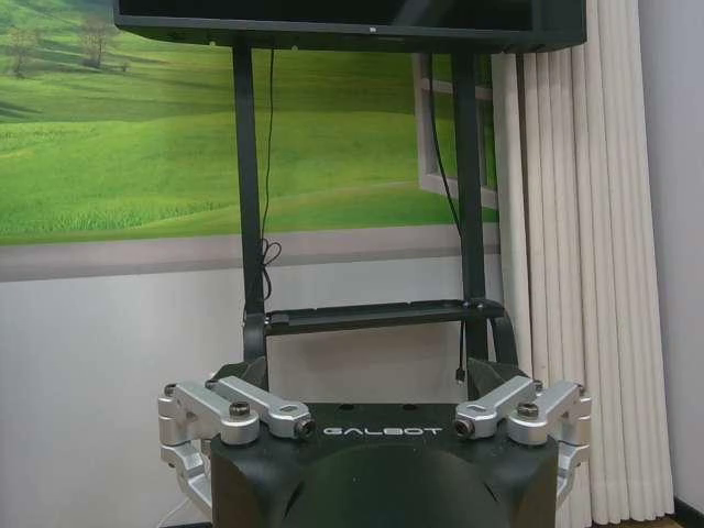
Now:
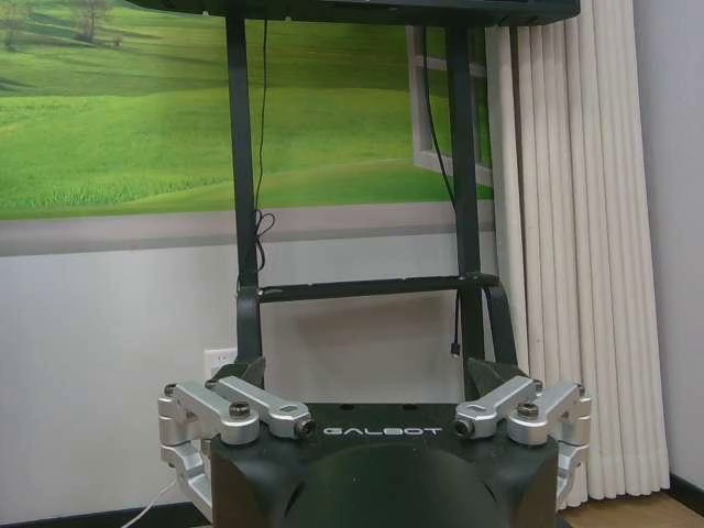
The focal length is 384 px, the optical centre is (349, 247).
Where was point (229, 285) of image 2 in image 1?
[234, 311]
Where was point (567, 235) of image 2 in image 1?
[572, 261]
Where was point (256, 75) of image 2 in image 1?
[262, 99]
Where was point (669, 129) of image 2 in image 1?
[675, 155]
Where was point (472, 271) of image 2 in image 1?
[477, 296]
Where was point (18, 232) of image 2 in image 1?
[25, 257]
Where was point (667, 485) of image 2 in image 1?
[671, 510]
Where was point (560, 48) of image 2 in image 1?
[567, 74]
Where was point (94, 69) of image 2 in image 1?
[101, 95]
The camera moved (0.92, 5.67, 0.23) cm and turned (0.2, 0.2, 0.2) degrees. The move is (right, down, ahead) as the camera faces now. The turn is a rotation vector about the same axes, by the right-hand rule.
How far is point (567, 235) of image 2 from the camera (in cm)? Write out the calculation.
Match in image 1: (572, 261)
Lens distortion: small
Without the rotation = (572, 261) rotated by (-0.2, -0.2, -0.2) degrees = (570, 262)
Disparity in y = 262 - 235 = 27 px
Pixels from centre = 262 - 247 = 15 px
Depth = (focal length * move down - pixels from centre * move ahead) / disparity = (384 * 5.67 - 15 * 0.23) / 27 = (2177.28 - 3.45) / 27 = 2173.83 / 27 = 80.5 cm
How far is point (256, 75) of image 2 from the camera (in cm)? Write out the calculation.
Match in image 1: (262, 99)
Lens distortion: small
Without the rotation = (262, 99) rotated by (-0.2, -0.2, -0.2) degrees = (260, 101)
Disparity in y = 101 - 75 = 26 px
Pixels from centre = 101 - 247 = -146 px
Depth = (focal length * move down - pixels from centre * move ahead) / disparity = (384 * 5.67 - (-146) * 0.23) / 26 = (2177.28 - (-33.58)) / 26 = 2210.86 / 26 = 85.0 cm
